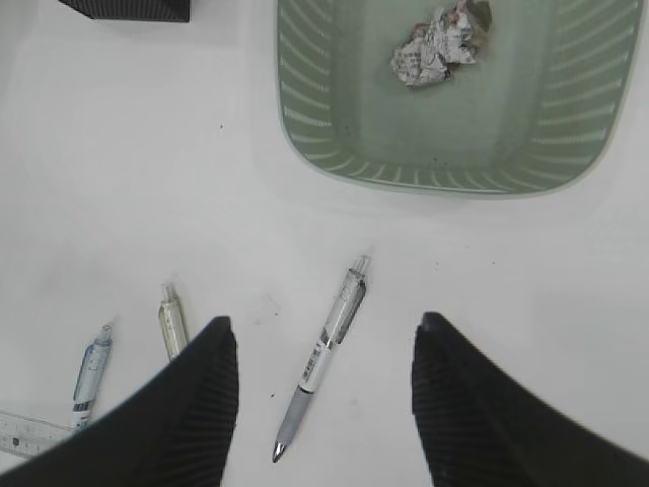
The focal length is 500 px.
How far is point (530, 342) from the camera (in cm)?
31.0
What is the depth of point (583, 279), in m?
0.303
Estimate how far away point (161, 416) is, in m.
0.076
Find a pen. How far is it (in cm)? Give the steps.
Location: (352, 291)
Opposite edges: (276, 462), (368, 256)
Size in the image = √((368 - 276)² + (462 - 256)²) = 226 px
Physical size ≈ 15.3 cm
Depth = focal length · physical size / size in the image = 500 · 15.3 / 226 = 33.8 cm
